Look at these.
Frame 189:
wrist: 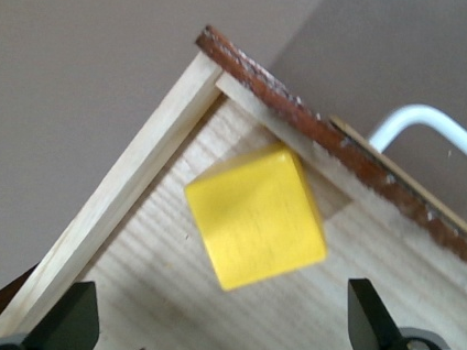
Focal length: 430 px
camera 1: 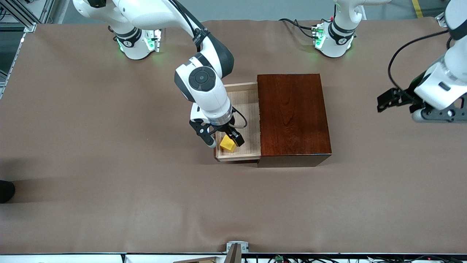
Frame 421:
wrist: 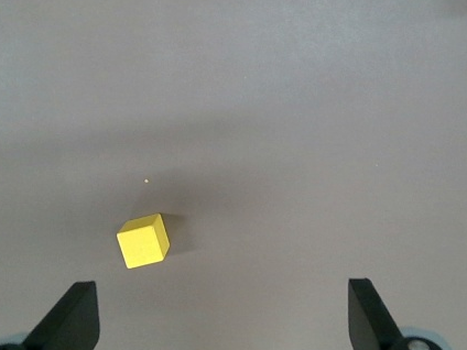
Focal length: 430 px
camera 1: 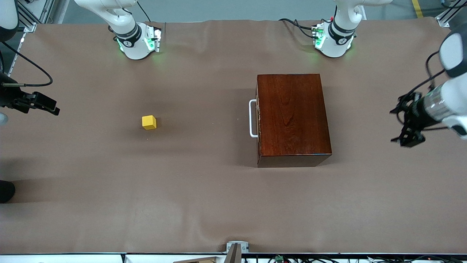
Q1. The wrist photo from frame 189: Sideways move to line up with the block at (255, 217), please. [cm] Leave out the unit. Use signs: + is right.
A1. 1.2

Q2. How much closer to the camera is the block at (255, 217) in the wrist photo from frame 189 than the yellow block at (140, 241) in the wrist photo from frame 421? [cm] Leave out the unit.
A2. 35.3

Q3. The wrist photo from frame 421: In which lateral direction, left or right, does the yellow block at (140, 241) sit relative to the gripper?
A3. left

